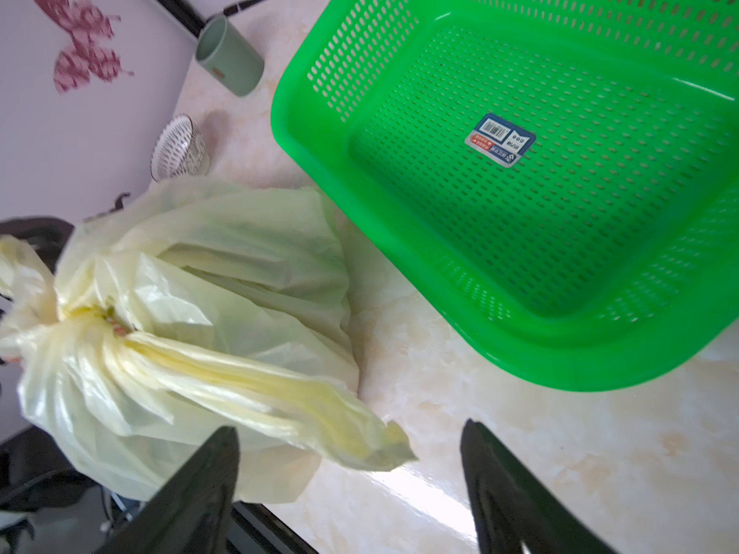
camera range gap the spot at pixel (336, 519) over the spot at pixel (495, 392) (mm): 40
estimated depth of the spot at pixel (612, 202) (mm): 247
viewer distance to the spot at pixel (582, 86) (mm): 274
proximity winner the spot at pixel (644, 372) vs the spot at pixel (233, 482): spot at pixel (233, 482)
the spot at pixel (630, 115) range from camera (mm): 254
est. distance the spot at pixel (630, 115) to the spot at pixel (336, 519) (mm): 412
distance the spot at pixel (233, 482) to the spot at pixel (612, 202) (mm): 295
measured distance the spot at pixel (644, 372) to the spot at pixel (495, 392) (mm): 122
